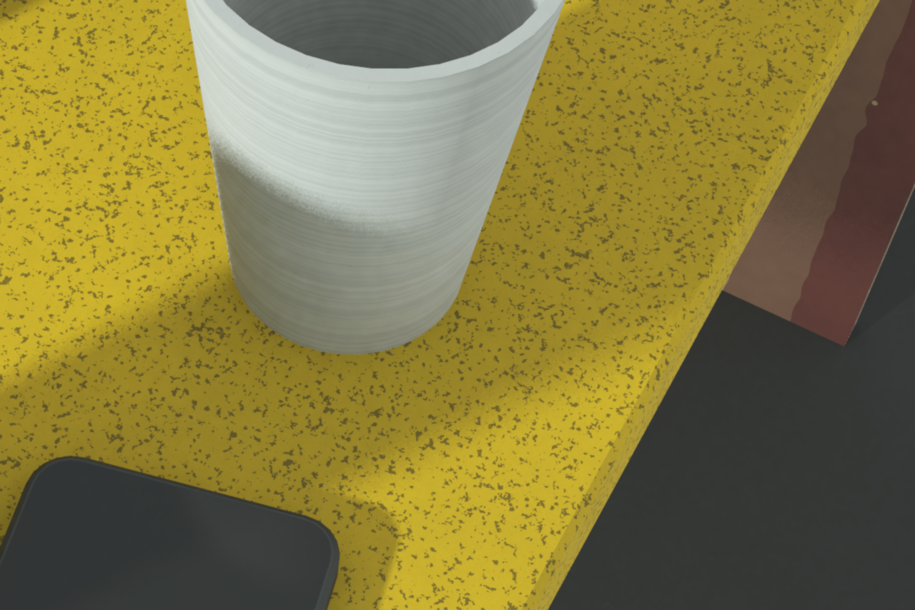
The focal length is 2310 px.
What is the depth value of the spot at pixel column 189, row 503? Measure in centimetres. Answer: 48 centimeters
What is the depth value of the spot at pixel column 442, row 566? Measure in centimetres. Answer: 49 centimeters
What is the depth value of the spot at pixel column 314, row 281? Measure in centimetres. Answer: 49 centimeters
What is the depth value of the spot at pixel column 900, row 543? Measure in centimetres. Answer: 137 centimeters
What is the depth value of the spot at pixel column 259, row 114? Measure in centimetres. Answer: 44 centimeters
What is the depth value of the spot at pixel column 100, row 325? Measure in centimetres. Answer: 52 centimeters
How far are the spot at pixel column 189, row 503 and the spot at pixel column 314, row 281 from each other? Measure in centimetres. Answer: 5 centimeters
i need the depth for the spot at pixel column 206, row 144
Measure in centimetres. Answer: 55 centimeters
